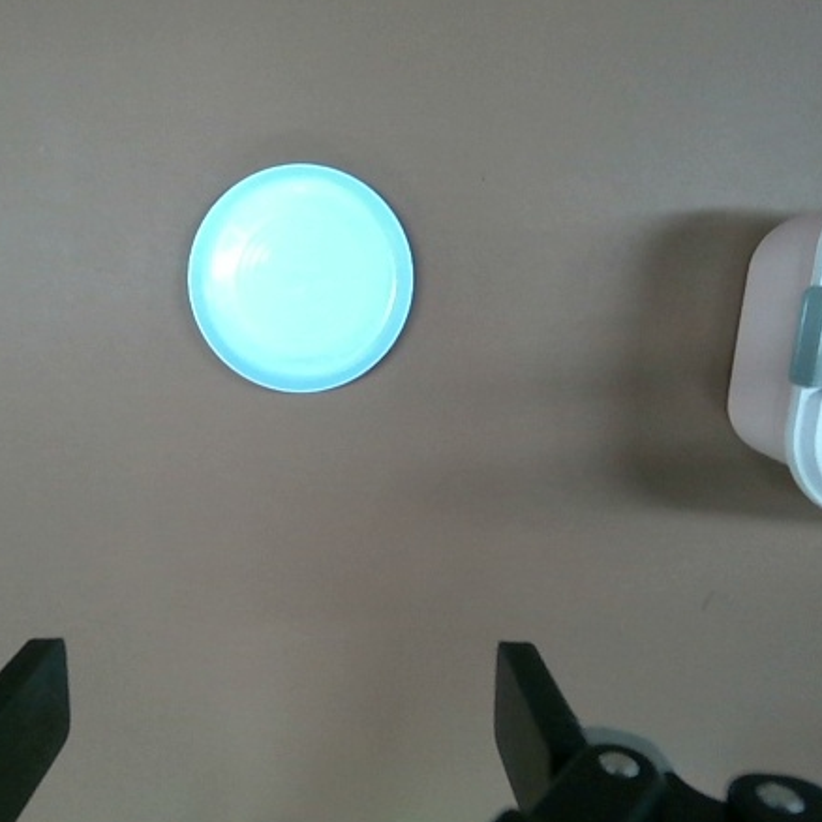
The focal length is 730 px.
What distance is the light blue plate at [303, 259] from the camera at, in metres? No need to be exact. I'd say 0.60 m.
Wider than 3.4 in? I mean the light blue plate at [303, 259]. yes
